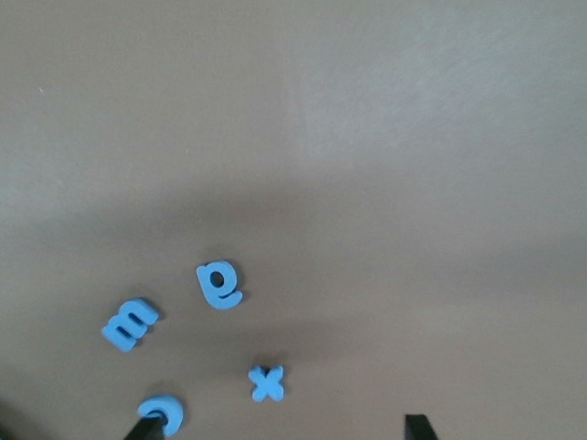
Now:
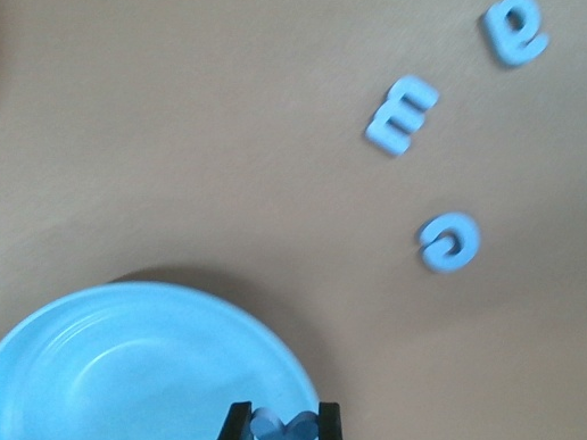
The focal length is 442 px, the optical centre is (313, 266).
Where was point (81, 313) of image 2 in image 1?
out of view
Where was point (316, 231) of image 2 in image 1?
[60, 390]
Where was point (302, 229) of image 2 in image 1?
[49, 387]
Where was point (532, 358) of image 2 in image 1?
out of view
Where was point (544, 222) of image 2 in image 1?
[235, 418]
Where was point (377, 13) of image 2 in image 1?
[113, 252]
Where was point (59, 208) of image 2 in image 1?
out of view
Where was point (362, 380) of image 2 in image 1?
out of view
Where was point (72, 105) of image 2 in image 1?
out of view
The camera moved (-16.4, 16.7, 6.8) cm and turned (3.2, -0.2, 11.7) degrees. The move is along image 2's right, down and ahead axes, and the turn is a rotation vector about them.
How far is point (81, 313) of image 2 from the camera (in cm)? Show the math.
Match in image 1: out of view, so can't triangulate
Estimated depth: about 24.1 cm
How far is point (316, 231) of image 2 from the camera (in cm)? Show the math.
Match in image 1: (60, 390)
Lens distortion: small
With the camera's turn undone = (60, 390) rotated by (-3.2, 0.2, -11.7) degrees = (90, 467)
Parallax in y = 467 - 231 = 236 px
Pixels from centre = 467 - 266 = 201 px
Depth = (focal length * move down - pixels from centre * move ahead) / parallax = (442 * 16.7 - 201 * 6.8) / 236 = (7381.4 - 1366.8) / 236 = 6014.6 / 236 = 25.5 cm
